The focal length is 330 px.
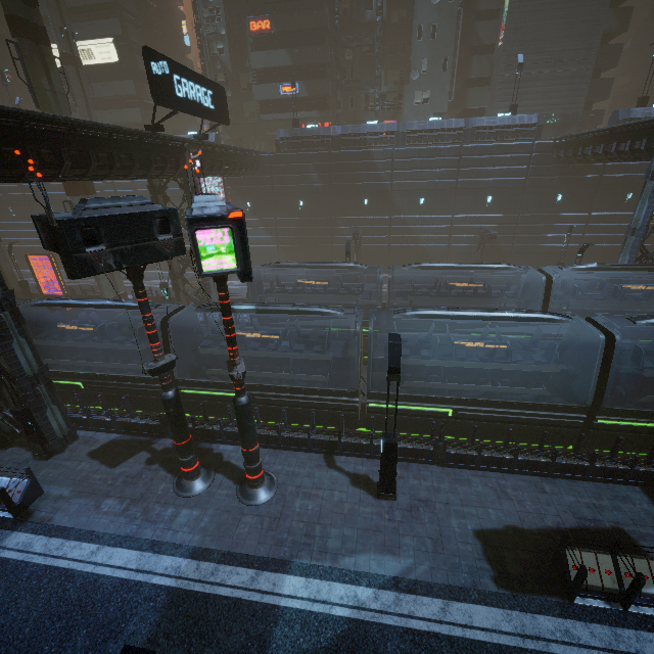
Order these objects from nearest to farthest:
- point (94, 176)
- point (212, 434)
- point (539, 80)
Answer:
point (212, 434) → point (94, 176) → point (539, 80)

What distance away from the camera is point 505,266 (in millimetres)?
17609

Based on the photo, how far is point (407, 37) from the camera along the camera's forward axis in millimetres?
39906

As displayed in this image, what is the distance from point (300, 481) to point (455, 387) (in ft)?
22.1

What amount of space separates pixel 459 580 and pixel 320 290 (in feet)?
47.9

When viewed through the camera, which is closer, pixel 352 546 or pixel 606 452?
pixel 352 546

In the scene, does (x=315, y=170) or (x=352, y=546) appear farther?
(x=315, y=170)

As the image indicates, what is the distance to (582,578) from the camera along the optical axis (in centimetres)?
779

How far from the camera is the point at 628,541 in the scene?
375 inches

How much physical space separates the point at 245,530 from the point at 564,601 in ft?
28.7

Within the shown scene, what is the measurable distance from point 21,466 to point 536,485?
19.2 metres

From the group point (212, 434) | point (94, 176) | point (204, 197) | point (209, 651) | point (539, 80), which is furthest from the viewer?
point (539, 80)

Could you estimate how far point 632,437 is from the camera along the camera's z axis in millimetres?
12117

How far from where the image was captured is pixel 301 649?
24.9 ft

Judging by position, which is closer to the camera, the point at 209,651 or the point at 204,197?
the point at 204,197

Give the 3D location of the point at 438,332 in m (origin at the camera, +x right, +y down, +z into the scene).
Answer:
(6.38, 0.32, 18.66)

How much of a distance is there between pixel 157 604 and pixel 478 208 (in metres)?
35.1

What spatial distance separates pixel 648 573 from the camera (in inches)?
325

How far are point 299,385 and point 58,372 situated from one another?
38.0 ft

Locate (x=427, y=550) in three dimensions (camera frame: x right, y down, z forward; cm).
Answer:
(292, 647, 948)

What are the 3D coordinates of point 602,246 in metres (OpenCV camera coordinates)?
(26.09, -7.60, 30.98)

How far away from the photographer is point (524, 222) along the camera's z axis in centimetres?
3114

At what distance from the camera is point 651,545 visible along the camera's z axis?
9.41 m
